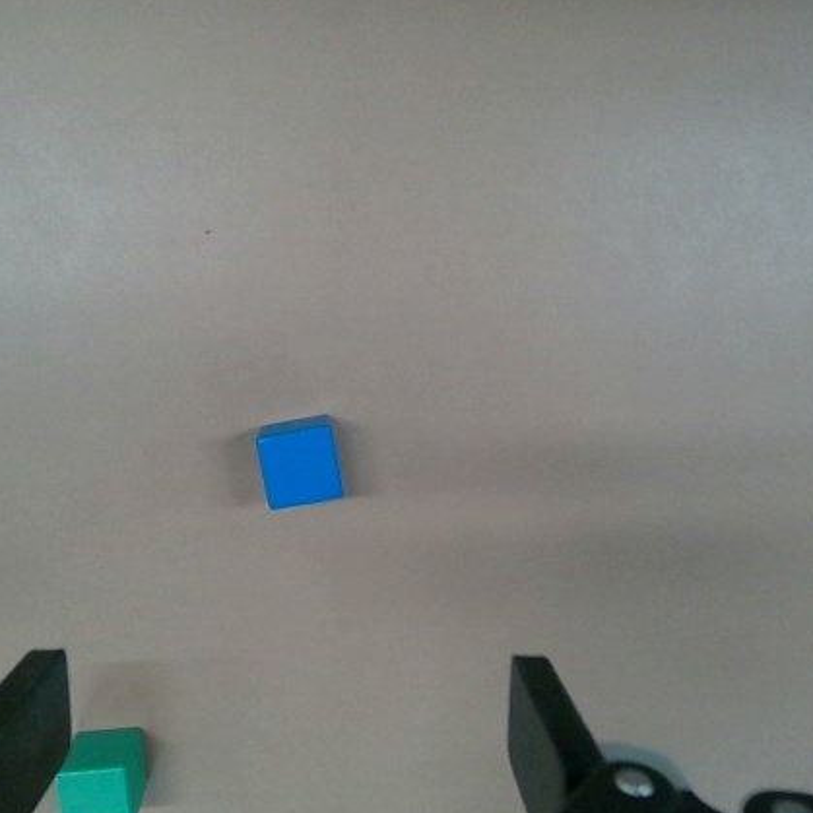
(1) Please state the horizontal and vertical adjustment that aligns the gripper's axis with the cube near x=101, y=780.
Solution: Left 15.6cm and down 24.4cm.
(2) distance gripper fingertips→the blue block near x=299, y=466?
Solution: 33.0cm.
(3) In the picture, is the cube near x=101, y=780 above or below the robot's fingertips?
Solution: Below.
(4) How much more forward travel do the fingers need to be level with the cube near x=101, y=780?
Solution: 33.0cm.
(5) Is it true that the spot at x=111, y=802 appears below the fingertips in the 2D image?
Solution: Yes.
